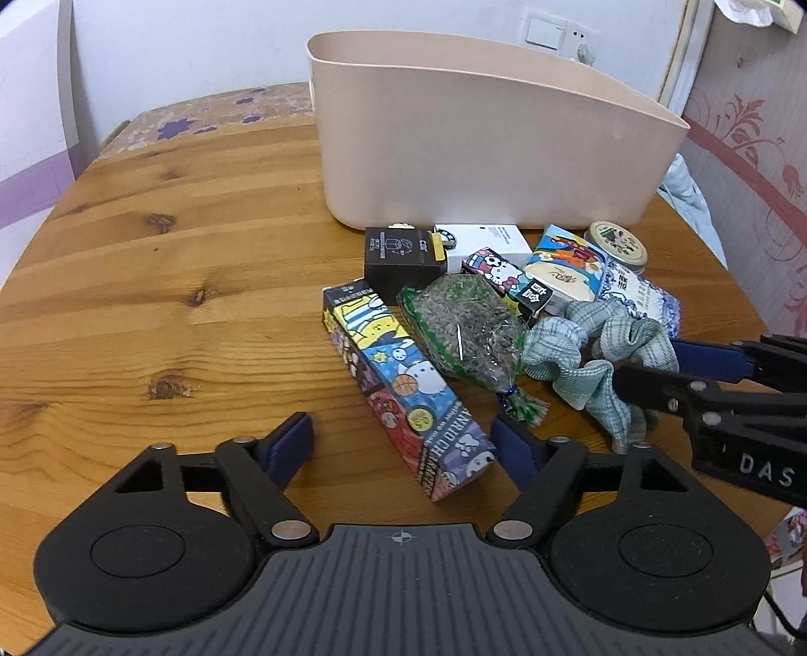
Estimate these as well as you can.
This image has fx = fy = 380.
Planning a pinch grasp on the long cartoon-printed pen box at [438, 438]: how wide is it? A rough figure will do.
Probably around 3 centimeters.
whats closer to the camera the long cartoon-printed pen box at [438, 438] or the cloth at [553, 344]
The long cartoon-printed pen box is closer.
